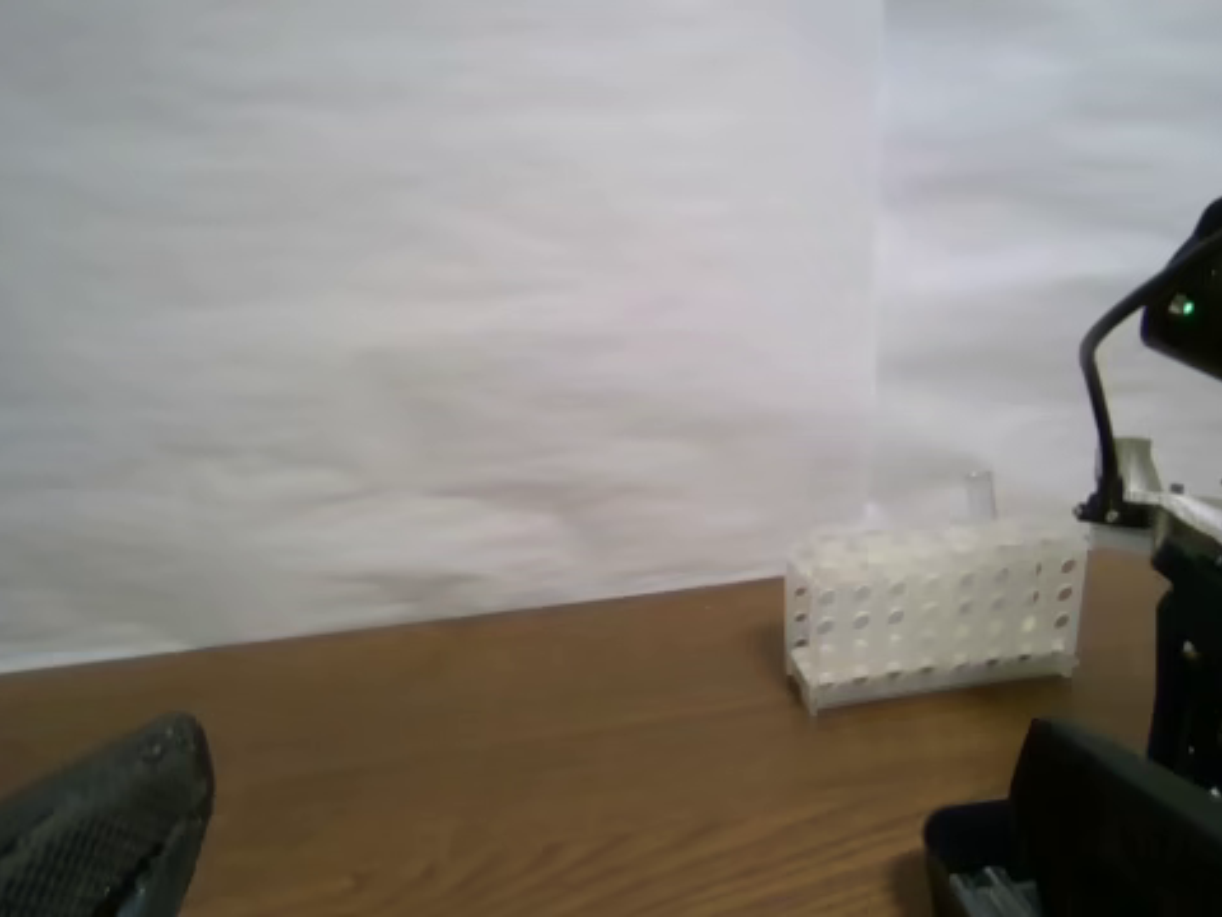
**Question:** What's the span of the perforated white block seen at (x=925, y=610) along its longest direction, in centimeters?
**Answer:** Roughly 18.4 cm.

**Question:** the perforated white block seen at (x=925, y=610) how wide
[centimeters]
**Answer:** Roughly 9.9 cm.

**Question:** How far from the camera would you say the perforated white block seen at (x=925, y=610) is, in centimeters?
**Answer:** Roughly 50.8 cm.

